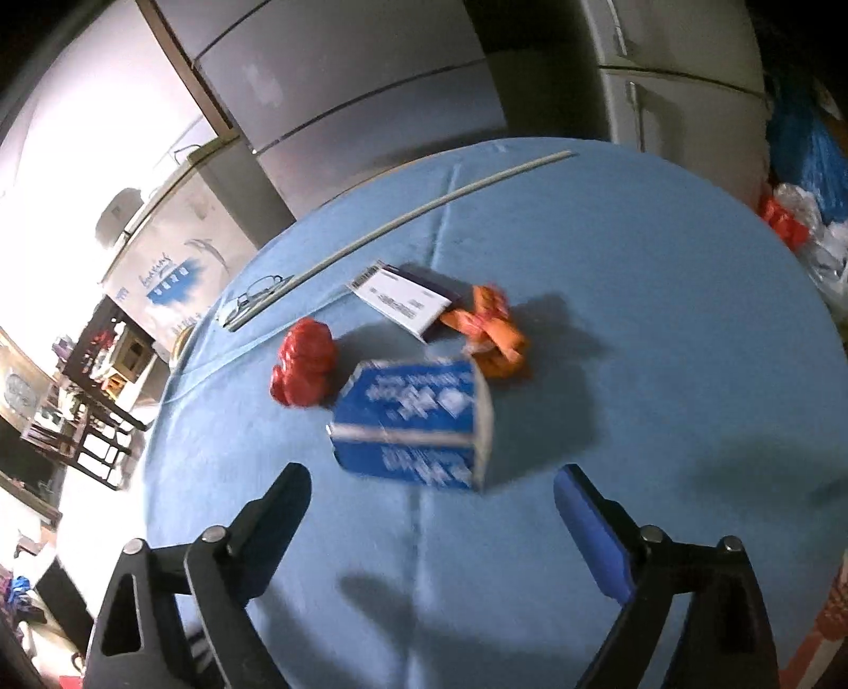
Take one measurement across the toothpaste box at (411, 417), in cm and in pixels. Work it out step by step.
Actual size: about 7.2 cm
Edge pixels: (404, 481), (418, 362)
Size in pixels = sqrt((418 - 404)^2 + (481 - 362)^2) = 120 px
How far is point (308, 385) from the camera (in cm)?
23.8
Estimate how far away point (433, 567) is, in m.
0.160
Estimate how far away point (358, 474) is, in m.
0.211
